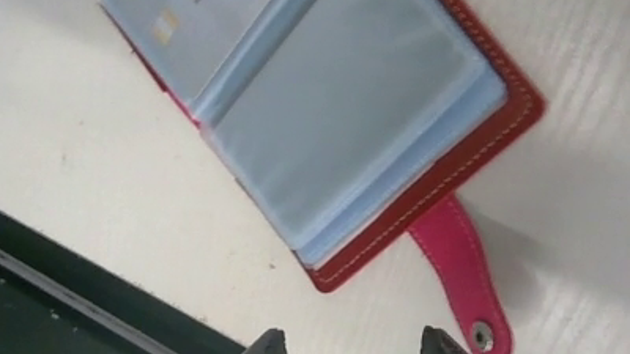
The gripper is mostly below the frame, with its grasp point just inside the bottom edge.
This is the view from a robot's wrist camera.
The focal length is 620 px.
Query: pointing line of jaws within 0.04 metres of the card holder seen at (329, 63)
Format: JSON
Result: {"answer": true}
